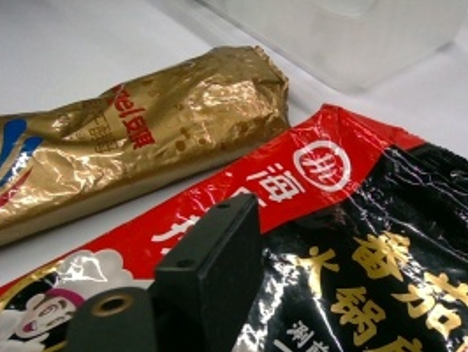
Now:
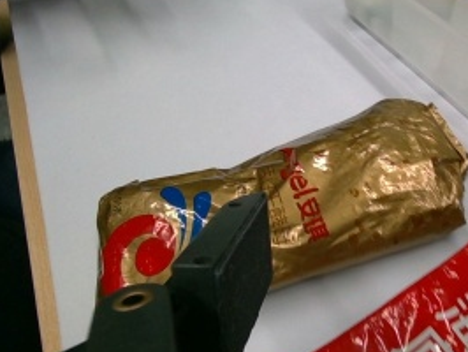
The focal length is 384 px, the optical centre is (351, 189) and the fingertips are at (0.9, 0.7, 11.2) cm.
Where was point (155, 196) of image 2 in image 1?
out of view
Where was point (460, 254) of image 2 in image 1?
[272, 141]
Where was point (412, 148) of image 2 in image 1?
[235, 72]
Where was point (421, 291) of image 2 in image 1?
[236, 165]
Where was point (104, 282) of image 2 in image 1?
out of view
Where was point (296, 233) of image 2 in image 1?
[121, 143]
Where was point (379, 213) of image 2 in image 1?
[204, 123]
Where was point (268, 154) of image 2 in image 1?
[98, 95]
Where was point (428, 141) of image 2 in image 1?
[251, 68]
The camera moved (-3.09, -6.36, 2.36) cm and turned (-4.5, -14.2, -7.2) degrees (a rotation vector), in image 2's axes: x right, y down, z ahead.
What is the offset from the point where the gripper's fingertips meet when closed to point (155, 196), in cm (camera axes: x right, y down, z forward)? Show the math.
In image 1: out of view, so can't triangulate
Estimated depth ≈ 17.5 cm
Right of the camera = (x - centre x) * depth / focal length = (155 - 351) * 17.5 / 384 = -8.9 cm
Down from the camera = (y - centre y) * depth / focal length = (196 - 189) * 17.5 / 384 = 0.3 cm
From the fingertips = (right, down, depth) - fingertips = (-8.9, 0.3, 17.5) - (0.9, 0.7, 11.2) = (-9.8, -0.4, 6.3) cm
Would the fingertips close on that exact spot? no
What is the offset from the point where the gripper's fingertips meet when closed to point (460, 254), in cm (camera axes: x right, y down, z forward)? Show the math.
In image 1: (272, 141)
Lens distortion: small
With the camera's turn undone = (272, 141) rotated by (4.5, 14.2, 7.2) degrees = (376, 108)
Shift in y = 108 - 254 = -146 px
Pixels from centre = 108 - 189 = -81 px
Depth = (focal length * move down - pixels from centre * move ahead) / shift = (384 * (-6.36) - (-81) * 2.36) / (-146) = (-2442.24 - (-191.16)) / (-146) = -2251.08 / (-146) = 15.4 cm
Right of the camera = (x - centre x) * depth / focal length = (460 - 351) * 15.4 / 384 = 4.4 cm
Down from the camera = (y - centre y) * depth / focal length = (254 - 189) * 15.4 / 384 = 2.6 cm
From the fingertips = (right, down, depth) - fingertips = (4.4, 2.6, 15.4) - (0.9, 0.7, 11.2) = (3.5, 1.9, 4.2) cm
Would the fingertips close on that exact spot? no
